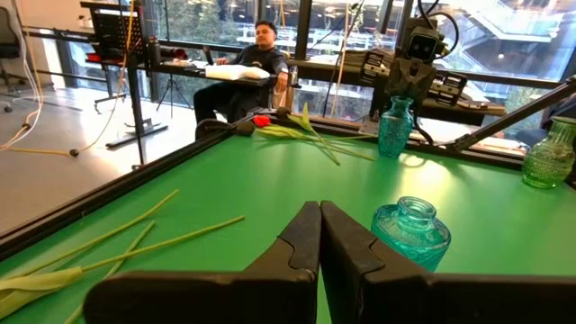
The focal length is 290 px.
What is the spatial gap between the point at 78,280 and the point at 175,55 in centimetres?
255.6

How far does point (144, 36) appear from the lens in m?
2.090

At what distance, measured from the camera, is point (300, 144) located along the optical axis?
68.9 centimetres

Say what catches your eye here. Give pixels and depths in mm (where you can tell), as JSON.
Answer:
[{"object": "taller teal vase", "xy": [394, 129], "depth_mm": 637}, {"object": "person", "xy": [253, 64]}]

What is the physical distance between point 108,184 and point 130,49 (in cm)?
207.6

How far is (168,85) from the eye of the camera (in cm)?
371.0

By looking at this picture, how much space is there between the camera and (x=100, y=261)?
30.5cm

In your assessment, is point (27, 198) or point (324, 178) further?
point (27, 198)

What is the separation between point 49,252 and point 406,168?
0.596 meters

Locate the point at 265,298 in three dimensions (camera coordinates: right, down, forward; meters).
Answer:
(-0.003, 0.016, 0.034)

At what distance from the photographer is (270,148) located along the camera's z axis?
65.6 centimetres

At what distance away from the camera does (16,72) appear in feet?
12.663

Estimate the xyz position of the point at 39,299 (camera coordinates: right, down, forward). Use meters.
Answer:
(-0.230, 0.123, 0.264)

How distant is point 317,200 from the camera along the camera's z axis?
46.7cm

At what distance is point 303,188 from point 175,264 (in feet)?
0.799

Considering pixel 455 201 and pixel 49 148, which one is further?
pixel 49 148

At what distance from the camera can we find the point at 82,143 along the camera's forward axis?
2.764 meters

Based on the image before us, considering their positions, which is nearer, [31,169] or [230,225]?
[230,225]
